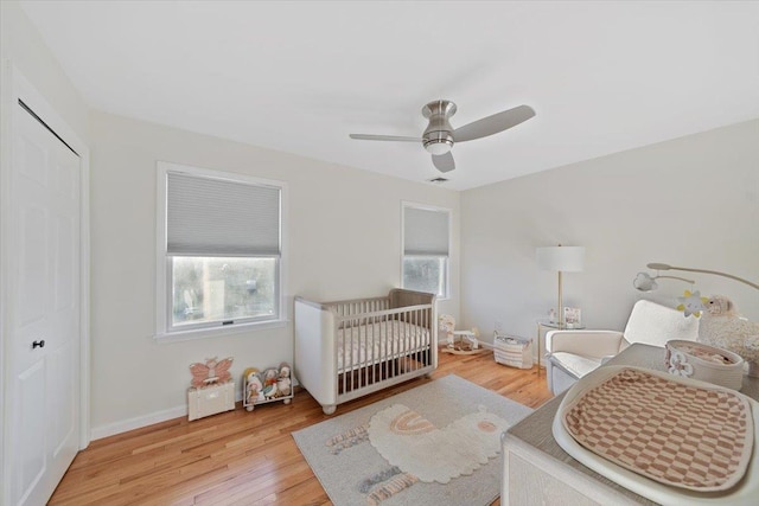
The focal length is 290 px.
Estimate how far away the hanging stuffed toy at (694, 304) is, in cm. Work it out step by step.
Endpoints: (699, 292), (684, 315)
Physical span ≈ 10.7 cm
Span in the image = √((699 − 684)² + (315 − 292)²) = 27 px
Distance = focal length × physical span / span in the image = 290 × 10.7 / 27 = 114.9 cm
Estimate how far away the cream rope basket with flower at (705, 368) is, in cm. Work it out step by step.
Endpoints: (665, 351), (746, 373)
Physical span ≈ 29.0 cm
Span in the image = √((746 − 665)² + (373 − 351)²) = 84 px
Distance = focal length × physical span / span in the image = 290 × 29.0 / 84 = 100.1 cm
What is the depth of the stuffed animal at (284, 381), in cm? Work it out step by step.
Endpoints: (284, 362), (284, 396)
Physical span ≈ 30.2 cm
Span in the image = 396 − 362 = 34 px
Distance = focal length × physical span / span in the image = 290 × 30.2 / 34 = 257.6 cm
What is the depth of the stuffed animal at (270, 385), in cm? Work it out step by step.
Endpoints: (269, 367), (269, 399)
Physical span ≈ 27.5 cm
Span in the image = 399 − 367 = 32 px
Distance = focal length × physical span / span in the image = 290 × 27.5 / 32 = 249.2 cm
